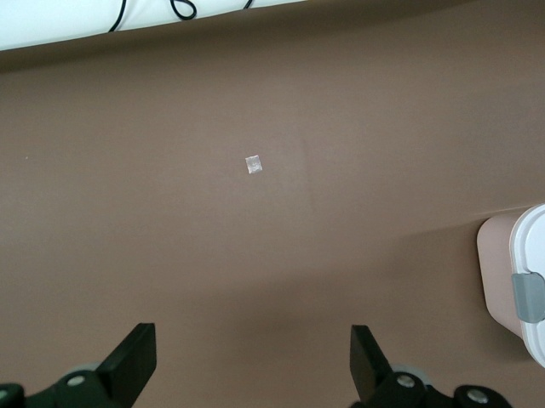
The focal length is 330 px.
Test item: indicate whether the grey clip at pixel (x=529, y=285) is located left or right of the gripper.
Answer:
right
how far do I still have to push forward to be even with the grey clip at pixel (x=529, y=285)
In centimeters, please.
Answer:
26.1 cm
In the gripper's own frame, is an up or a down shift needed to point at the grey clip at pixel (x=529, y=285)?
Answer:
down
